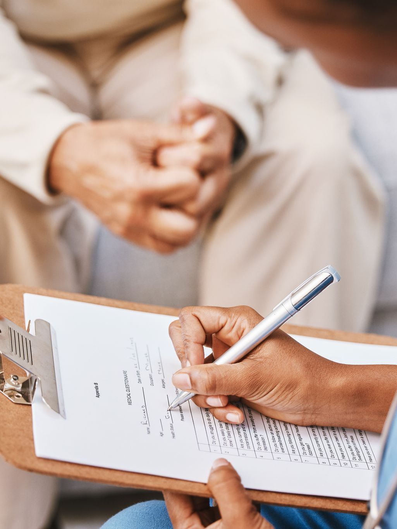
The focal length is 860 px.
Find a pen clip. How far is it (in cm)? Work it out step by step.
Pixel: (310, 279)
Endpoints: (273, 308), (335, 269)
Span in pixels = sqrt((335 - 273)^2 + (308 - 269)^2) = 73 px
Physical span: about 4.2 cm
Depth = focal length * physical span / span in pixels = 860 * 4.2 / 73 = 49.5 cm
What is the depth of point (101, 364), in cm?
51.9
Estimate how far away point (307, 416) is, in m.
0.51
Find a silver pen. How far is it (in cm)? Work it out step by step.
Pixel: (272, 320)
Endpoints: (169, 409), (334, 269)
Span in pixels = sqrt((334 - 169)^2 + (409 - 269)^2) = 216 px
Physical span: about 12.6 cm
Depth = focal length * physical span / span in pixels = 860 * 12.6 / 216 = 50.2 cm
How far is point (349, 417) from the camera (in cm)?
51.4
